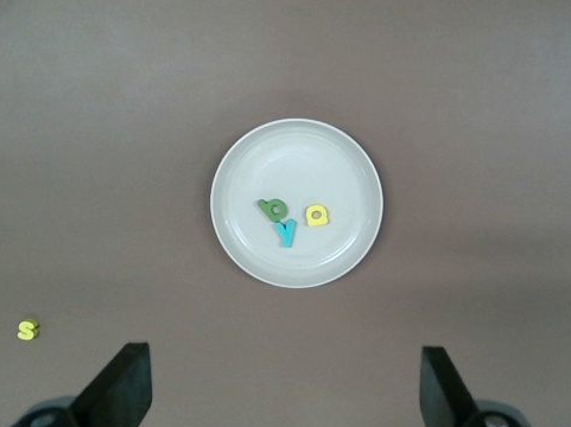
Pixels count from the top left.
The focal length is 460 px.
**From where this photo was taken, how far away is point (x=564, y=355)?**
56.1 cm

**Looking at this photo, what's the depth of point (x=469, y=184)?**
53.3 cm

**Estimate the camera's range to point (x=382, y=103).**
52.5 cm

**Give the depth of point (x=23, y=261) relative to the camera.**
59.8 cm

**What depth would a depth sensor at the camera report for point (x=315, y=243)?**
55.7 cm

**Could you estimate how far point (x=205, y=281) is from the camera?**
58.3 cm

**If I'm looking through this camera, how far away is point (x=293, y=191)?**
54.8 cm

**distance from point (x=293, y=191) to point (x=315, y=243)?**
6.8 cm

